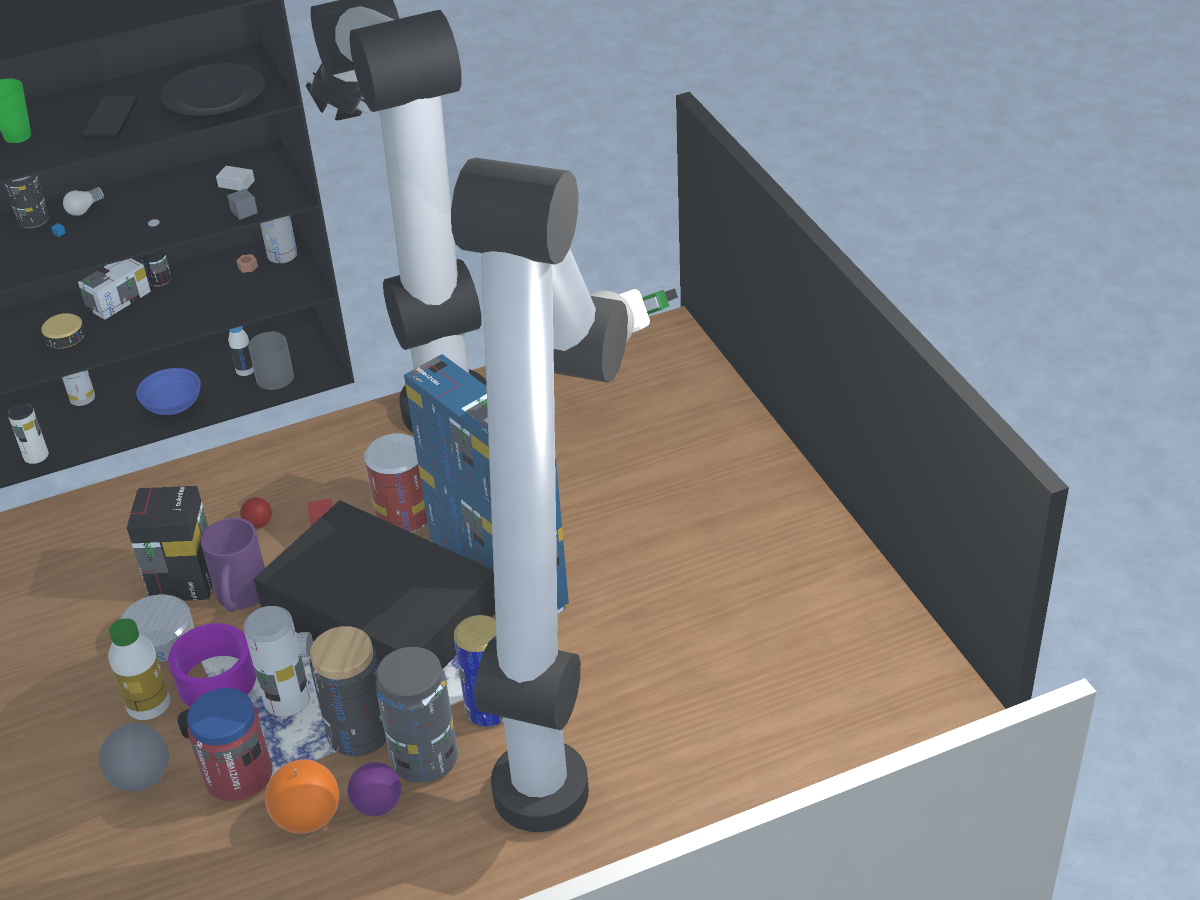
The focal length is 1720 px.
I need to know if the jar at (229, 744) is closer than 400 centimeters to the camera.
A: No
B: Yes
Answer:
B
Which has the larger depth value, point (535, 255) or point (431, 488)?
A: point (535, 255)
B: point (431, 488)
Answer:
B
100 centimeters: is the mug at (233, 562) farther than that from the camera?
A: No
B: Yes
Answer:
B
Work out how far the mug at (233, 562) is from the jar at (229, 744).
A: 29 centimeters
B: 47 centimeters
Answer:
A
Estimate the distance between the camera and the can at (161, 621).
A: 56 centimeters
B: 203 centimeters
C: 106 centimeters
D: 386 centimeters
Answer:
B
Find the depth of point (87, 578).
A: 214 centimeters
B: 402 centimeters
C: 114 centimeters
Answer:
A
What's the range from the camera to point (242, 529)?
A: 208 centimeters
B: 383 centimeters
Answer:
A
